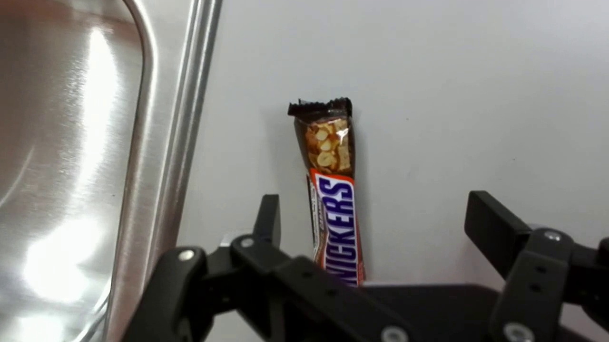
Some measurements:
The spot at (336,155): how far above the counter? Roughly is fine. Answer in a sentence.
It's 3cm up.
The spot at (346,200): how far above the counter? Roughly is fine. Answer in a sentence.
It's 3cm up.
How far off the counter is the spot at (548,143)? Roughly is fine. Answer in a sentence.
Its height is 0cm.
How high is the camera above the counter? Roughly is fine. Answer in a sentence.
The camera is at 20cm.
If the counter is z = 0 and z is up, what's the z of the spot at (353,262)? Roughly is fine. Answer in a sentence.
Its height is 3cm.
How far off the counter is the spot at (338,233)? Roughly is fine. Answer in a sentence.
Its height is 3cm.
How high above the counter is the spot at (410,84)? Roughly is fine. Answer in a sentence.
Its height is 0cm.
